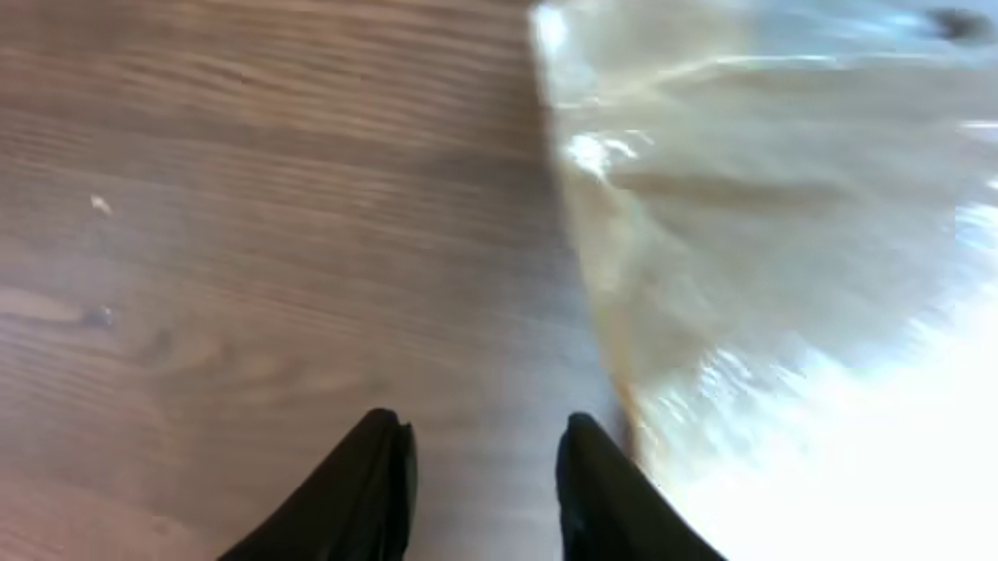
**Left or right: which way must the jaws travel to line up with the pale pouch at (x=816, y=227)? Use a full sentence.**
Aligning the TCP with the pale pouch at (x=816, y=227) requires a shift to the right.

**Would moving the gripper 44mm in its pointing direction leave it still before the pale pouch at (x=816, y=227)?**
Yes

